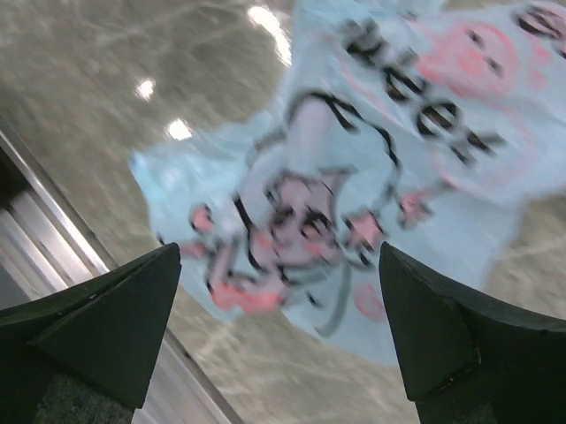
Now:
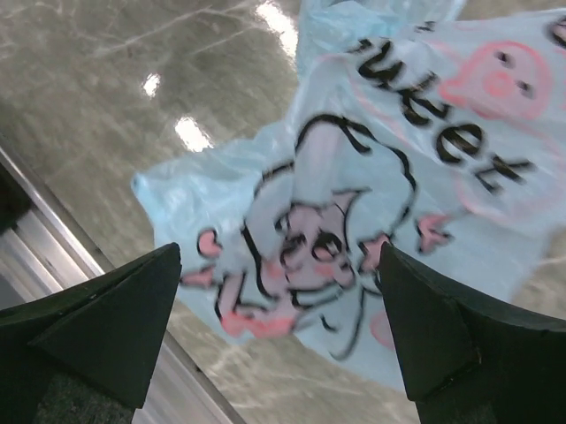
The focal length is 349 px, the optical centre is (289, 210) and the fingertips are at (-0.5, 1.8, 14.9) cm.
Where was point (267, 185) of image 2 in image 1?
[261, 156]
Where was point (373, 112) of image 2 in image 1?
[359, 90]
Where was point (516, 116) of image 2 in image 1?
[486, 92]
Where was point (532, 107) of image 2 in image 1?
[501, 84]
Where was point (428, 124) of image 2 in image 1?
[409, 102]
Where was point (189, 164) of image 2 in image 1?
[185, 146]
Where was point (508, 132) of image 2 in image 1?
[481, 110]
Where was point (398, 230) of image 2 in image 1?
[383, 209]
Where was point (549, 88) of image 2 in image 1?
[515, 67]
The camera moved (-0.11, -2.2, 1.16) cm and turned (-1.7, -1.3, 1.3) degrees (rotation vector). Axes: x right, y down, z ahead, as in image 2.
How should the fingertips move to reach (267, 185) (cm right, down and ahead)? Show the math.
Same point in image 1: (261, 156)
Lens distortion: small
Corrected for the turn = (261, 156) rotated by (1.7, 1.3, -1.3) degrees = (267, 146)
Parallax in y = 146 − 185 = -39 px
Pixels from centre = 146 − 210 = -64 px
Depth = (focal length × move down − pixels from centre × move ahead) / parallax = (349 × (-2.2) − (-64) × 1.16) / (-39) = (-767.8 − (-74.24)) / (-39) = -693.56 / (-39) = 17.8 cm
Right of the camera = (x − centre x) × depth / focal length = (267 − 289) × 17.8 / 349 = -1.1 cm
Down from the camera = (y − centre y) × depth / focal length = (185 − 210) × 17.8 / 349 = -1.3 cm
From the fingertips = (right, down, depth) − fingertips = (-1.1, -1.3, 17.8) − (-0.5, 1.8, 14.9) = (-0.6, -3.1, 2.9) cm
Between the fingers? no
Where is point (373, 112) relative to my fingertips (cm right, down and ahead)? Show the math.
Same point in image 1: (359, 90)
Lens distortion: small
Corrected for the turn = (359, 90) rotated by (1.7, 1.3, -1.3) degrees = (365, 76)
Parallax in y = 76 − 112 = -36 px
Pixels from centre = 76 − 210 = -134 px
Depth = (focal length × move down − pixels from centre × move ahead) / parallax = (349 × (-2.2) − (-134) × 1.16) / (-36) = (-767.8 − (-155.44)) / (-36) = -612.36 / (-36) = 17.0 cm
Right of the camera = (x − centre x) × depth / focal length = (373 − 289) × 17.0 / 349 = 4.1 cm
Down from the camera = (y − centre y) × depth / focal length = (112 − 210) × 17.0 / 349 = -4.8 cm
From the fingertips = (right, down, depth) − fingertips = (4.1, -4.8, 17.0) − (-0.5, 1.8, 14.9) = (4.6, -6.6, 2.1) cm
Between the fingers? no
